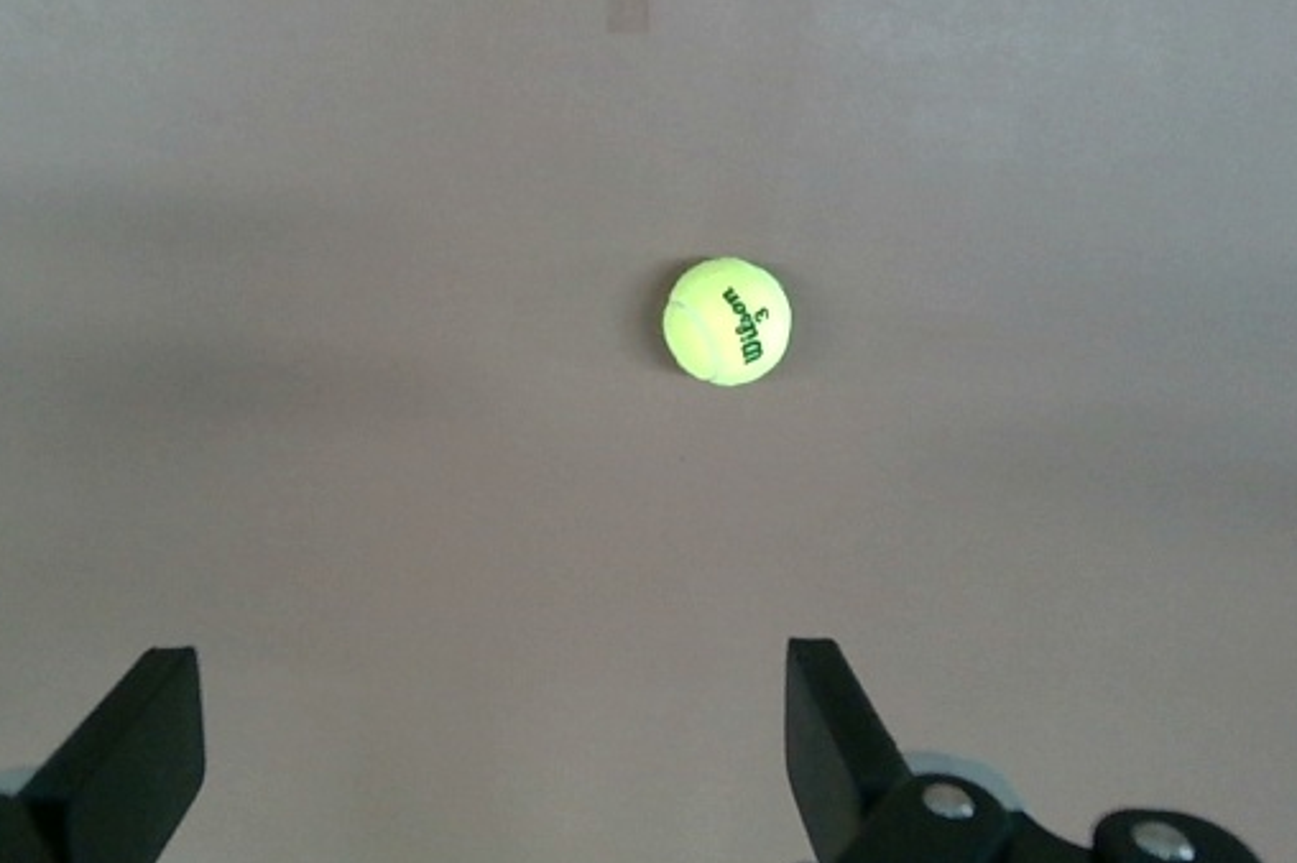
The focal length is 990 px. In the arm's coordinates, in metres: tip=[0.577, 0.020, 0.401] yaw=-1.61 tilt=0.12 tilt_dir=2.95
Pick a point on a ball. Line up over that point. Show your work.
Ball: at (726, 320)
Where the gripper would land: (556, 254)
Gap right in the image ≈ 0.088 m
Gap up in the image ≈ -0.026 m
Image right, in the arm's axes = (cos(yaw), sin(yaw)) = (cos(-1.61), sin(-1.61)) = (-0.039, -0.999)
Image up, in the arm's axes = (-sin(yaw), cos(yaw)) = (0.999, -0.039)
Move = gap right × image right + gap up × image up = 0.088 × (-0.039, -0.999) + (-0.026) × (0.999, -0.039) = (-0.029, -0.087) m
New position = tip + move = (0.577, 0.020) + (-0.029, -0.087) = (0.548, -0.067) m
Length of the move = √((-0.029)² + (-0.087)²) = 0.092 m
Lined up already (within 0.02 m)? 0.092 ≥ 0.02, so no
